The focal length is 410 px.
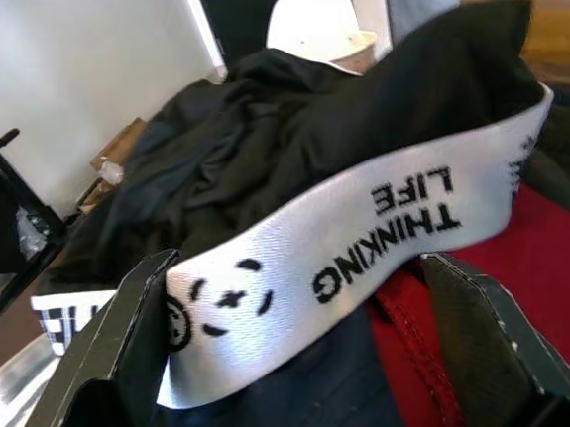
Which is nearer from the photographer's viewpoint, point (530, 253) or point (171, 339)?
point (171, 339)

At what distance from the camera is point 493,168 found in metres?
0.121

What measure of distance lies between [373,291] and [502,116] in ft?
0.223

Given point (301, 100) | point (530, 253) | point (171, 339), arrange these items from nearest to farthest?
point (171, 339), point (530, 253), point (301, 100)

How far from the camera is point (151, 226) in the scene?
0.171 meters

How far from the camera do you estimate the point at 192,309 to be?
0.092m

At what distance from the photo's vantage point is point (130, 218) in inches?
6.70

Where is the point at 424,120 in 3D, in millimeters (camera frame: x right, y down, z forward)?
(42, -28, 124)

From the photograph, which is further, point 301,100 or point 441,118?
point 301,100

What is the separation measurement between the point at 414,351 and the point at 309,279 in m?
0.031

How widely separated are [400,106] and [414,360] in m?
0.071

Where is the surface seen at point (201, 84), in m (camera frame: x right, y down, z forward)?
(-0.045, -0.069, 0.215)

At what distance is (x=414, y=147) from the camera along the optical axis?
0.381 feet

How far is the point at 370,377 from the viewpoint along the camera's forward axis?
0.101 m

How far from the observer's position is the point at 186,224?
0.165m

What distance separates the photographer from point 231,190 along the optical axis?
0.162 m

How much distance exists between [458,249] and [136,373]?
0.098m
